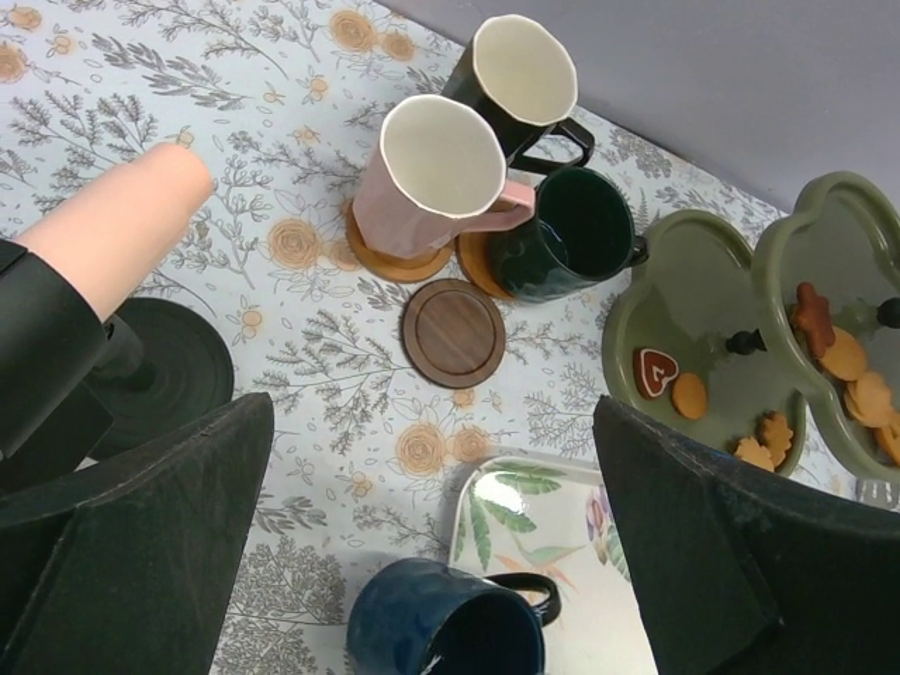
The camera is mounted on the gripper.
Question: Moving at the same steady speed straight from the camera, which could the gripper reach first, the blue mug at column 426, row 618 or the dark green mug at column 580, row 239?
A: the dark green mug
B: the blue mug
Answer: B

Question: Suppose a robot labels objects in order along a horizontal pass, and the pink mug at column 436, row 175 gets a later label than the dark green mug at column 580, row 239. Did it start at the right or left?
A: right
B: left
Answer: A

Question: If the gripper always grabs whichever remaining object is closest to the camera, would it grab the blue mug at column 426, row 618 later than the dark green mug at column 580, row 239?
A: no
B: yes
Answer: A

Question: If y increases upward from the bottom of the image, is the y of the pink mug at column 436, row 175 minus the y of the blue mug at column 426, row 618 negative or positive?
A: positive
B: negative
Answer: A

